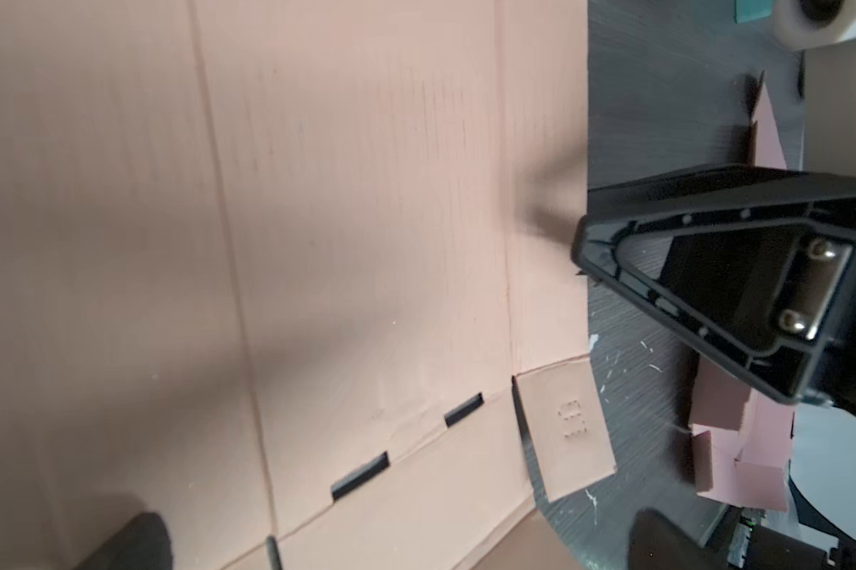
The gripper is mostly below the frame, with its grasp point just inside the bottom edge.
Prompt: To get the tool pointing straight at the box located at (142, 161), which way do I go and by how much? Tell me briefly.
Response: Roughly 1.9 inches left and 2.5 inches up.

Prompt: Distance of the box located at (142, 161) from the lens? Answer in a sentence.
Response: It's roughly 3.6 inches from the lens.

